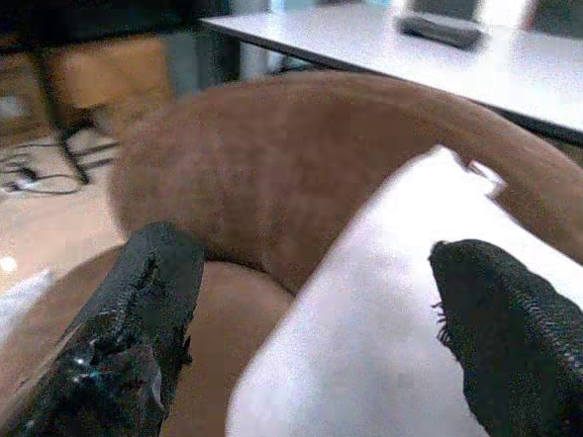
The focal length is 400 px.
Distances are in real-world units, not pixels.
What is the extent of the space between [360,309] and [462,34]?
78.7 cm

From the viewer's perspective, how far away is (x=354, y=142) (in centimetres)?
58.6

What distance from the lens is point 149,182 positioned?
68.9 centimetres

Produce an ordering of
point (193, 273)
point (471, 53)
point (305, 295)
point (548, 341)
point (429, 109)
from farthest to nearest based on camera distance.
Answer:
point (471, 53) > point (429, 109) > point (305, 295) > point (193, 273) > point (548, 341)

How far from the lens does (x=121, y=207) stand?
2.327ft

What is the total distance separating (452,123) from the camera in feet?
1.705

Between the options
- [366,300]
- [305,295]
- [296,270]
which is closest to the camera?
[366,300]

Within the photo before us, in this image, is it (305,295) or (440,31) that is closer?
(305,295)

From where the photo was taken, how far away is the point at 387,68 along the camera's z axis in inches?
27.41

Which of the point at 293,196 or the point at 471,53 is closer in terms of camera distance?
the point at 293,196

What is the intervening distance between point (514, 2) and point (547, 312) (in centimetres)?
128.4

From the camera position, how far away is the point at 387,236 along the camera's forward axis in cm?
31.2

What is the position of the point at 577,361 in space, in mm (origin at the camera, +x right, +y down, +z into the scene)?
(42, 21, 60)

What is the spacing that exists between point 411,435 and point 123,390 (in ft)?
0.761

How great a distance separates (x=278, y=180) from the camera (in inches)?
26.11

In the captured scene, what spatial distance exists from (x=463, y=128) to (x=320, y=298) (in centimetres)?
31.4

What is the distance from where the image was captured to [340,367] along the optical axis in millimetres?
286

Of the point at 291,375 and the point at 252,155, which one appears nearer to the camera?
the point at 291,375

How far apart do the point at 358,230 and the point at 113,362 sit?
11.88 inches

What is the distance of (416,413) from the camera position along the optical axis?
0.799 feet

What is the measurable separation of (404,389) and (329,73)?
21.94 inches

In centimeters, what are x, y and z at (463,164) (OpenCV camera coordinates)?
(20.9, -6.5, 48.8)

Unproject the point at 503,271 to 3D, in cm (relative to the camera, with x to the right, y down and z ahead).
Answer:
(4.0, 1.0, 7.7)
